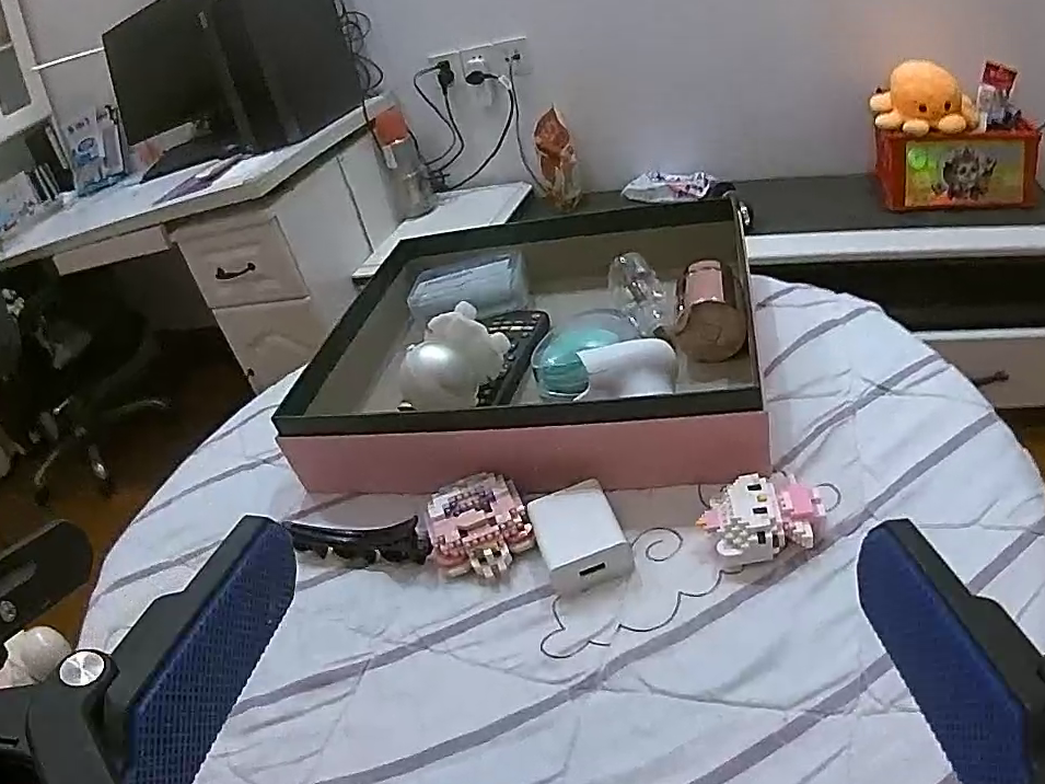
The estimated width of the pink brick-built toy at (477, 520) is 5.0 centimeters.
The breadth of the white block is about 3.9 centimeters.
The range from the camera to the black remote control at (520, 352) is 44.7 centimeters.
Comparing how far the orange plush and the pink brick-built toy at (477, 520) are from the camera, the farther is the orange plush.
